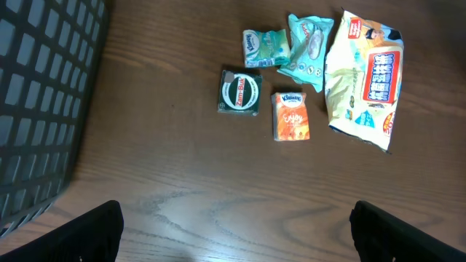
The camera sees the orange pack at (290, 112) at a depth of 0.356 metres.
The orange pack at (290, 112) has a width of 0.051 metres.
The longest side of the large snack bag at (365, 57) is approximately 0.178 metres.
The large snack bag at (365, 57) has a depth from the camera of 0.377 metres.
